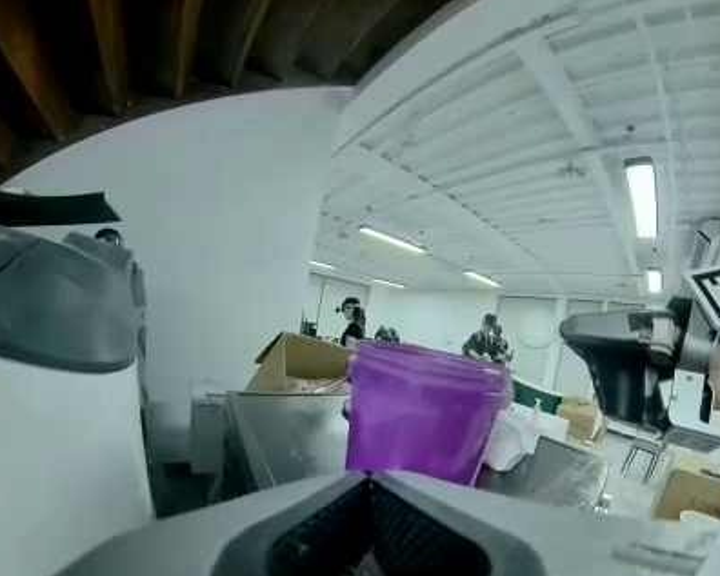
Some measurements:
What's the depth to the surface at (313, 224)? Approximately 1.72 m.
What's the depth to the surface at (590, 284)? Approximately 4.10 m.
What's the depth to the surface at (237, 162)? Approximately 1.37 m.
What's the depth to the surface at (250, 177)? Approximately 1.42 m.
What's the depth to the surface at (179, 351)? Approximately 1.25 m.
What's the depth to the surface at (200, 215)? Approximately 1.28 m.
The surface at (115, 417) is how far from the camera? Approximately 0.18 m.
